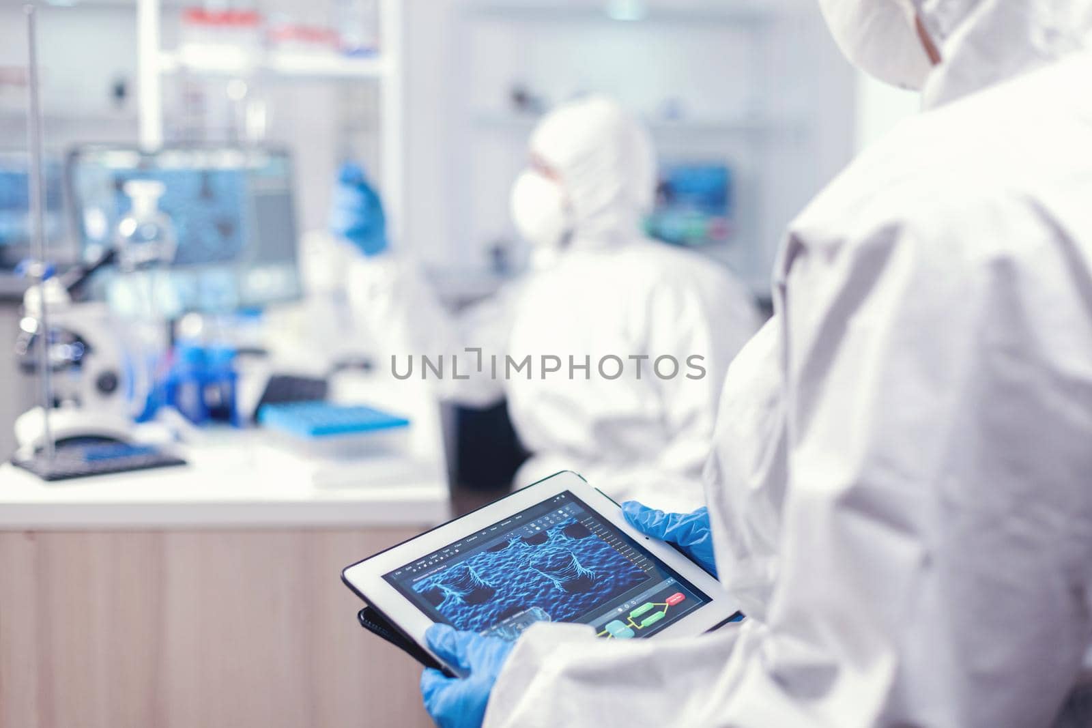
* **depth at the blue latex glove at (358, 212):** 300 centimetres
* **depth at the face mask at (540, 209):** 286 centimetres
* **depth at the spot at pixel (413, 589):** 158 centimetres
